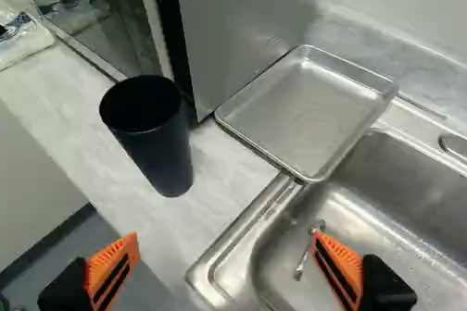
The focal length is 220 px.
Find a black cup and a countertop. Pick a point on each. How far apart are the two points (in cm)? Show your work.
Black cup: pixel (167, 157), depth ~ 26.6 cm
Countertop: pixel (40, 107), depth ~ 46.8 cm
Offset in the image plane ~ 35.1 cm
Depth offset = 46.8 - 26.6 = 20.2 cm
Straight-line distance = sqrt(offset in the image plane**2 + depth offset**2) = sqrt(35.1**2 + 20.2**2) = 40.5 cm
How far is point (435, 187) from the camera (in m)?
0.424
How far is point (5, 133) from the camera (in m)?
0.745
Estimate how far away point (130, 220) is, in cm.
35.2
